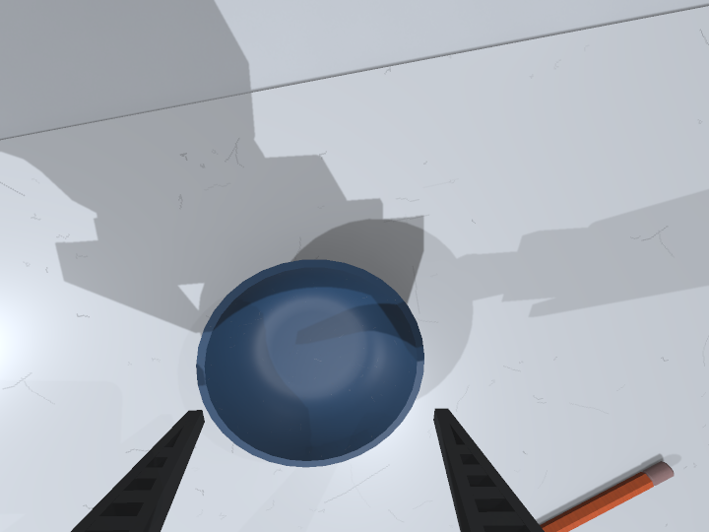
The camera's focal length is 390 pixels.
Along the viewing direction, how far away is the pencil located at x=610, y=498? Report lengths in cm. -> I'd say 20.3 cm.
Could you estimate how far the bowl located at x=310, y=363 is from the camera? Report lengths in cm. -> Estimated at 16.7 cm.
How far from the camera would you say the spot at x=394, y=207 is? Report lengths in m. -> Depth: 0.160 m.
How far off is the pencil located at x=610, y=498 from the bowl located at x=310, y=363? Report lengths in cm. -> roughly 17.6 cm
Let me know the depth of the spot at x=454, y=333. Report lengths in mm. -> The camera is 177 mm from the spot at x=454, y=333.
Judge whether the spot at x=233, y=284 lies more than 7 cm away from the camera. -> yes
